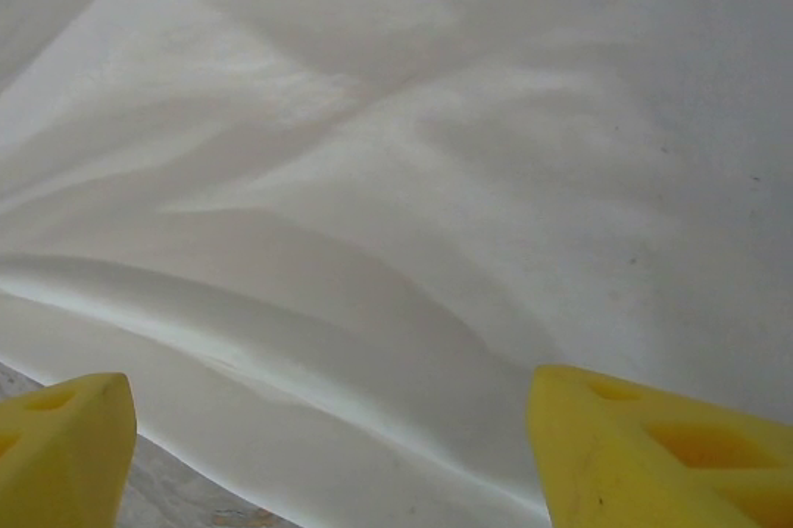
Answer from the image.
Teleop check — nudging the hand 200 mm forward, would it still be short of the fabric near (314, 128)?
no
The fabric near (314, 128) sideways from the fingers: how far? A rough figure will do.
It's 4 mm to the left.
